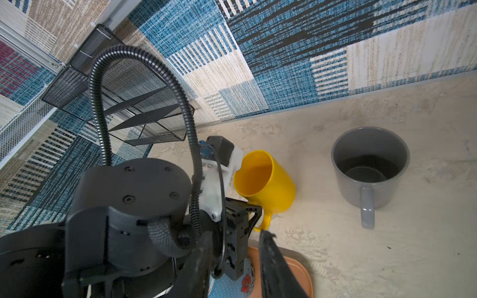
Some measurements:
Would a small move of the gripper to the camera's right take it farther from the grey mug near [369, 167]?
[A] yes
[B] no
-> [B] no
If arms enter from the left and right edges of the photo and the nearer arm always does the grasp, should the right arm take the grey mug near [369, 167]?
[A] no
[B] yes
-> [B] yes
